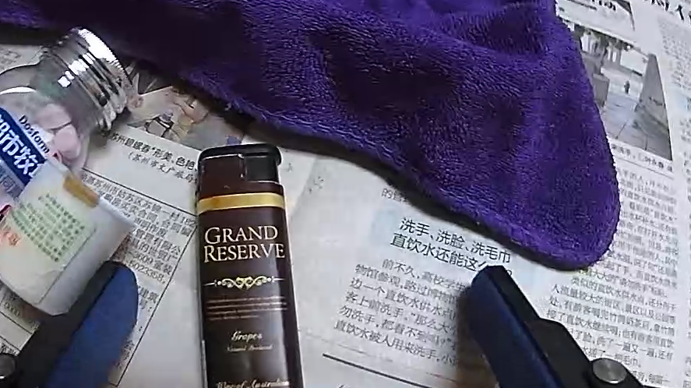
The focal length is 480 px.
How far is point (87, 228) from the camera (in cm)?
9.9
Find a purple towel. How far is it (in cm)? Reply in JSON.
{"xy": [456, 80], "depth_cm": 11.4}
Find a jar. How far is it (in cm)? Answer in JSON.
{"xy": [40, 112], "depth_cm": 11.5}
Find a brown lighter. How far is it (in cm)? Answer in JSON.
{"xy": [252, 368], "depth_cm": 9.9}
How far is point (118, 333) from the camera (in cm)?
9.8
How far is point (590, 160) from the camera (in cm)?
12.2
